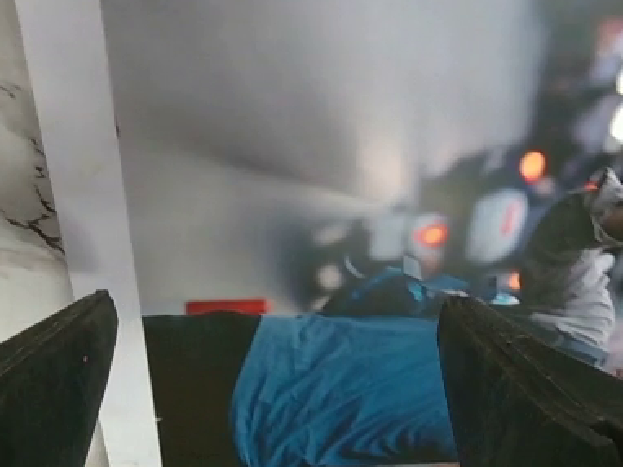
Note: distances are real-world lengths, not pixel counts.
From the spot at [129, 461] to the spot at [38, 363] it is 4.6 inches.
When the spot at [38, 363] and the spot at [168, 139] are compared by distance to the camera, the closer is the spot at [38, 363].
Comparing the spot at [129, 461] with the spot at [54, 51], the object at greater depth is the spot at [129, 461].
